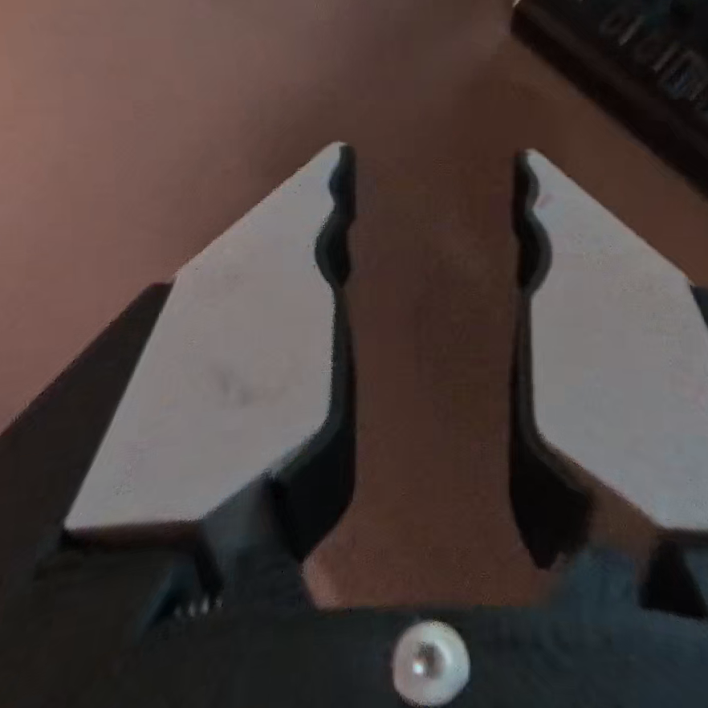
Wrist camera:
Does the spot at pixel (x=674, y=588) sit beyond the 3 cm mark from the camera? yes
Depth of the spot at pixel (x=627, y=539) from the viewer? I need it in centimetres. Roughly 6.8 cm from the viewpoint.
Find the distance between the spot at pixel (x=75, y=420) and the camera. I need it in centimetres. About 8.1 cm.
Looking at this photo, would you say the spot at pixel (x=585, y=519) is nearer to the camera than the spot at pixel (x=58, y=302)? yes
Is the spot at pixel (x=132, y=392) nearer to the camera than the spot at pixel (x=326, y=42), or the other way round? The closer one is the spot at pixel (x=132, y=392).
Please compute the straight-line distance between the spot at pixel (x=132, y=392) and the spot at pixel (x=585, y=519). I need it in centimetres. It's about 5.4 cm.
